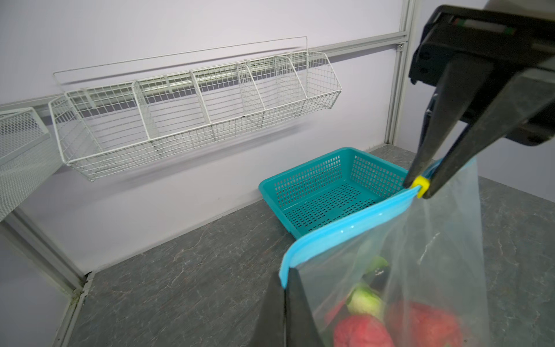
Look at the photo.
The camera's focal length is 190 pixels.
[request] In terms of distance to the camera, which is greater: pixel (450,12) or pixel (284,234)?
a. pixel (450,12) b. pixel (284,234)
[reply] b. pixel (284,234)
[request] Camera-to-pixel (118,29) range?
a. 10.6 inches b. 5.3 inches c. 15.0 inches d. 7.5 inches
[reply] c. 15.0 inches
[request] From where this photo was taken, how far away is pixel (79,26)?
a. 23.5 inches b. 8.5 inches c. 14.1 inches
[reply] c. 14.1 inches
[request] What's the spatial distance between pixel (308,130) and pixel (450,12)?
a. 23.0 inches b. 4.9 inches c. 8.2 inches d. 13.7 inches
[reply] a. 23.0 inches
[request] Which is at less depth: pixel (94,188) or pixel (308,130)?
a. pixel (308,130) b. pixel (94,188)
[reply] b. pixel (94,188)
